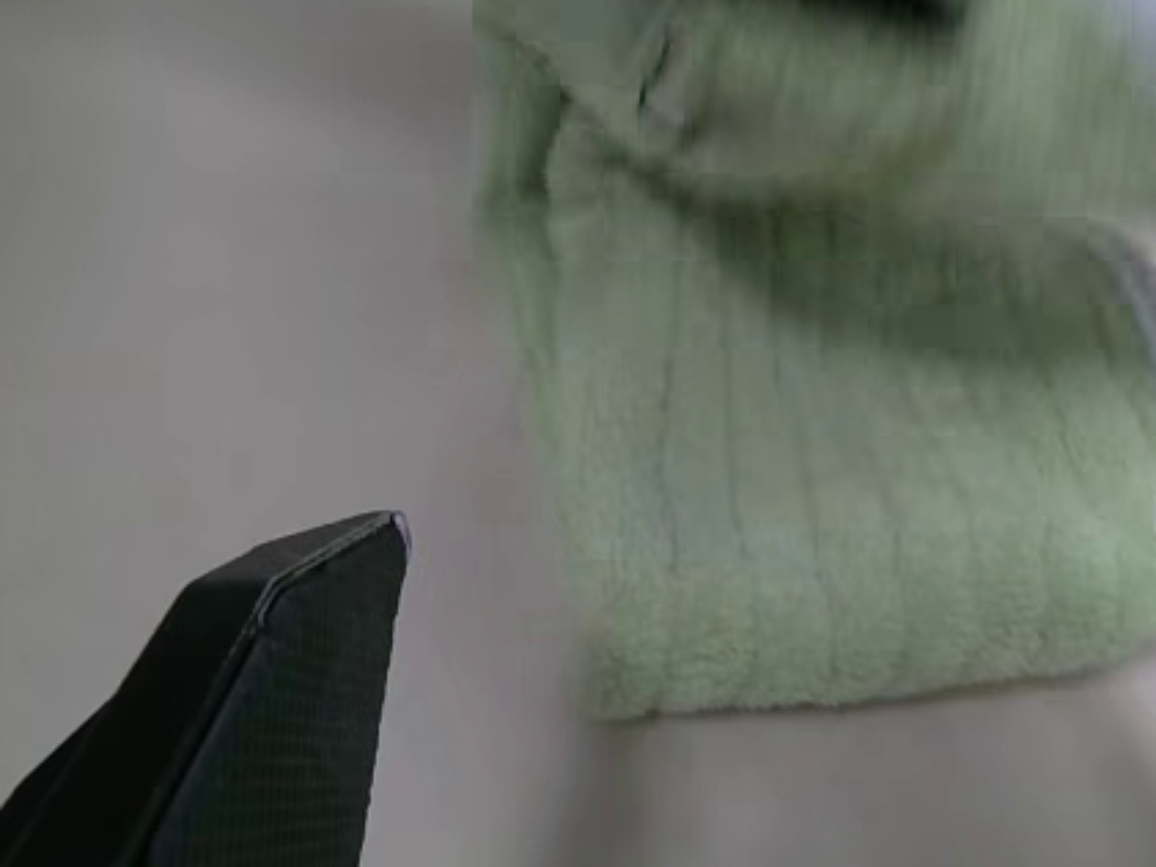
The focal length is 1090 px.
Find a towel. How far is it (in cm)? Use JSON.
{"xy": [866, 410], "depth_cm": 19.8}
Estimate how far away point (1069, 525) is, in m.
0.188
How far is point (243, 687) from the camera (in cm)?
6.7
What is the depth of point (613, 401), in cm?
18.8
